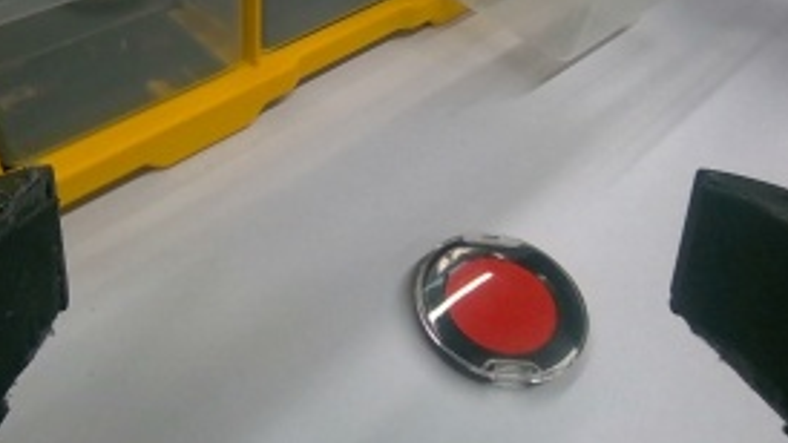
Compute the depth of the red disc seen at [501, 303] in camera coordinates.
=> 23.2 cm.
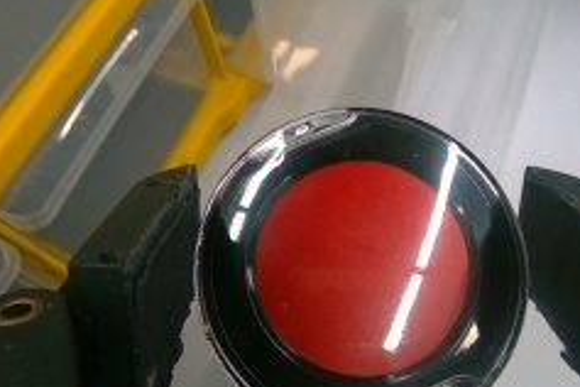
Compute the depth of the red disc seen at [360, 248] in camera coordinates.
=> 8.5 cm.
